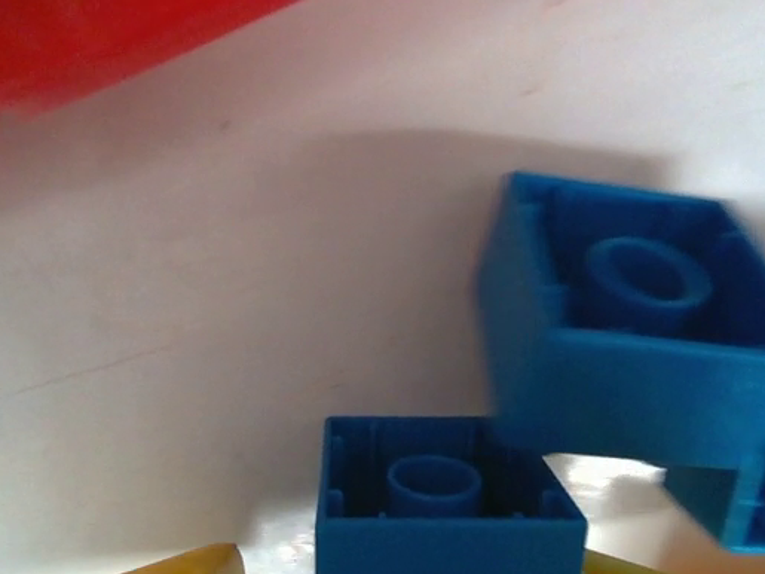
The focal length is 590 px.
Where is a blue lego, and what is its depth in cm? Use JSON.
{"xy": [452, 534], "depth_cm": 6.7}
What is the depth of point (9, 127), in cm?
8.1
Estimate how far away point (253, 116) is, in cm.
8.2
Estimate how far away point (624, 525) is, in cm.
10.4
